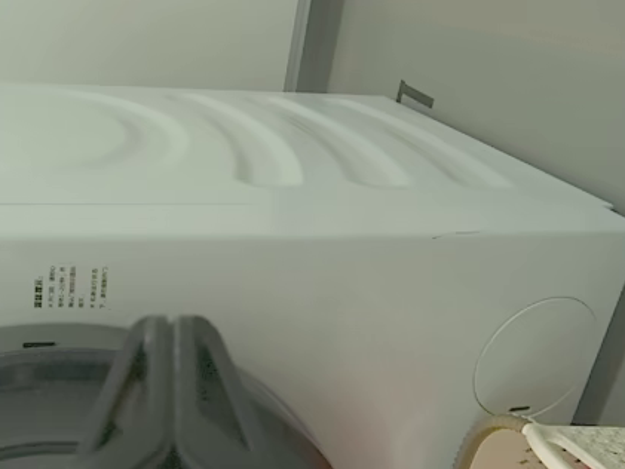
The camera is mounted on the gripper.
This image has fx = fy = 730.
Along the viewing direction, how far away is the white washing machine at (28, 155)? 0.52 m
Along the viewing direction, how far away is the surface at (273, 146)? 0.65 m
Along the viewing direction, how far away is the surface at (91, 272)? 0.42 m
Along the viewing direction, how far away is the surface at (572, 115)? 0.72 m
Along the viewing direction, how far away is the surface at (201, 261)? 0.44 m
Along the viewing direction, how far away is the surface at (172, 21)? 0.96 m
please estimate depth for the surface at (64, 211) 0.42 m
